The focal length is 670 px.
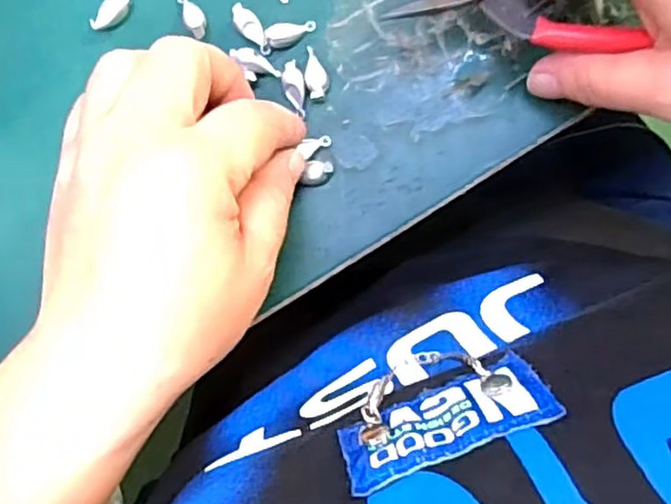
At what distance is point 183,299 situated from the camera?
0.188 metres

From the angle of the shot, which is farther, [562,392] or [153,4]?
[153,4]

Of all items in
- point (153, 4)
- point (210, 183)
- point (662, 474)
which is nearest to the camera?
point (662, 474)

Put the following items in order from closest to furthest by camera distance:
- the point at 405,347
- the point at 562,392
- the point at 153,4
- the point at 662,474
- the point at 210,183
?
1. the point at 662,474
2. the point at 562,392
3. the point at 210,183
4. the point at 405,347
5. the point at 153,4

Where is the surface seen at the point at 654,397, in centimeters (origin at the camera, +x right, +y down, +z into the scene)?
(7.0, 3.2, 15.3)

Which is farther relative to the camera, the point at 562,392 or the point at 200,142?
the point at 200,142

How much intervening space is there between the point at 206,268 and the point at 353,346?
0.078 m

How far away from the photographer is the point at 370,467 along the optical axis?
0.163 m

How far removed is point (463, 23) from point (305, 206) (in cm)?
9.1

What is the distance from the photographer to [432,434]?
0.165 metres

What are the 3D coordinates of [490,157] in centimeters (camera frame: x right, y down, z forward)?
(5.8, -3.6, 25.7)

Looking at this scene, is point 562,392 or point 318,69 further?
point 318,69

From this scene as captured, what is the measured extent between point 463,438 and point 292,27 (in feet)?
0.566

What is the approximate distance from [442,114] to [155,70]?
0.110 meters

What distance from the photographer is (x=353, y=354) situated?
24.5cm

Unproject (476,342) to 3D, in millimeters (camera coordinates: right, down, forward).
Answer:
(47, 31, 229)

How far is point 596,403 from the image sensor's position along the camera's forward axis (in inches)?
6.15

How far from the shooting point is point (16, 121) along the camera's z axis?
10.60 inches

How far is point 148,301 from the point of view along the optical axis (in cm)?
18.8

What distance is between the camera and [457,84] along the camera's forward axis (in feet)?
0.844

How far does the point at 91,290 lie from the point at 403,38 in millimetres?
152

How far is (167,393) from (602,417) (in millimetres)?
117

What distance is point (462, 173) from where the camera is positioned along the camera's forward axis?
25.8 cm
